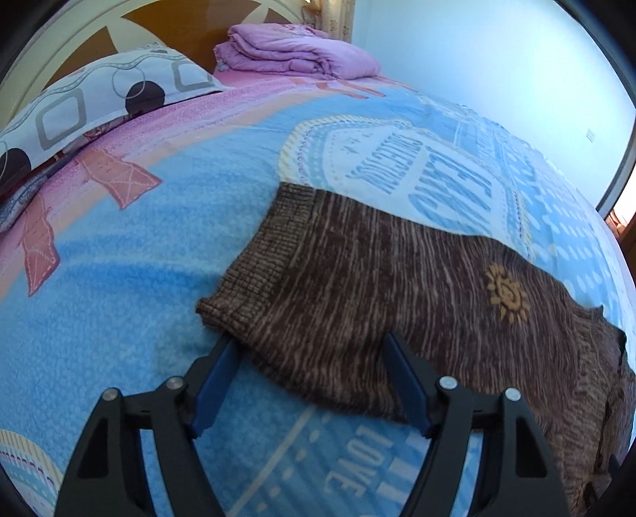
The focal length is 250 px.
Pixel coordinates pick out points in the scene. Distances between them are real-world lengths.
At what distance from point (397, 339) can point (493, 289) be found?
0.345ft

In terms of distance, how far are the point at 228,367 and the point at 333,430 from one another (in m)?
0.05

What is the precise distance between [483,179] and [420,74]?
185.4 centimetres

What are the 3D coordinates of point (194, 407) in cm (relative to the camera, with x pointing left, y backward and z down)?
(3.7, -6.2, 4.3)

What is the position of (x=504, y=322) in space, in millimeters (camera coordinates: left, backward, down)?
(-135, -127, 36)

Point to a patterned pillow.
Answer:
[80,111]

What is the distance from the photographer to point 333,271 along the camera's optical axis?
140mm

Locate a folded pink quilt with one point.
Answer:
(294, 52)

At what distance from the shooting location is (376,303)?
0.422 feet

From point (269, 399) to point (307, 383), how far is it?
0.02 meters

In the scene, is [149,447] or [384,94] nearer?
[149,447]

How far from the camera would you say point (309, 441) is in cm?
8.8

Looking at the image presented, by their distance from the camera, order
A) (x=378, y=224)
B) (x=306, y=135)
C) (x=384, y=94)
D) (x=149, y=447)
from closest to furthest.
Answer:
1. (x=149, y=447)
2. (x=378, y=224)
3. (x=306, y=135)
4. (x=384, y=94)

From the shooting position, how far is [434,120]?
39.6 cm

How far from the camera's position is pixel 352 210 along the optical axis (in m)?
0.18

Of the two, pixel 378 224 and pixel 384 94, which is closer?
pixel 378 224

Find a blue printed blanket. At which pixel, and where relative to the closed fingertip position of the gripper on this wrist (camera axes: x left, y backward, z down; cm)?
[119, 278], offset (11.8, 1.3, -3.0)

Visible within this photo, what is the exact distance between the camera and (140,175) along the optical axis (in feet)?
0.59

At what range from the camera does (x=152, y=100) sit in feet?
0.93

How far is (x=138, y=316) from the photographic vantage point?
0.11 meters
